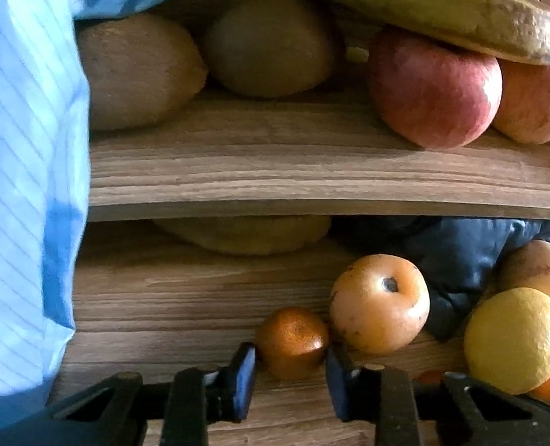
[request] Where in the image can you see a small mandarin? Write "can't see it" for anything that's not in the picture.
[reply] (x=293, y=342)
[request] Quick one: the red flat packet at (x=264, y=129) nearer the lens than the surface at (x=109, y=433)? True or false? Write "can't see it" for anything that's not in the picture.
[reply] can't see it
